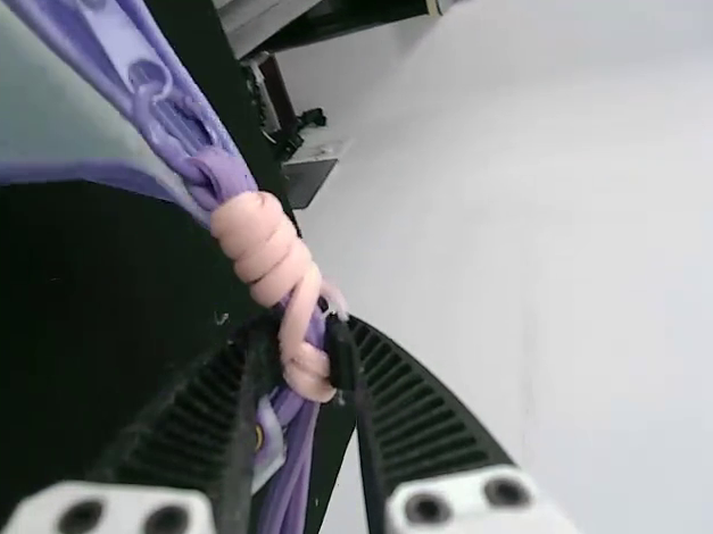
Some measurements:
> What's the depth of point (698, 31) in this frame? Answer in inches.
49.5
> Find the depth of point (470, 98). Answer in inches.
58.3
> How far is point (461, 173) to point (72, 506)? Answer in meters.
1.184
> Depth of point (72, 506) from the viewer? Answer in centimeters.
7.4
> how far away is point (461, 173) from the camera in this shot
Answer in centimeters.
119.5
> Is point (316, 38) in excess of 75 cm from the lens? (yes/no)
yes
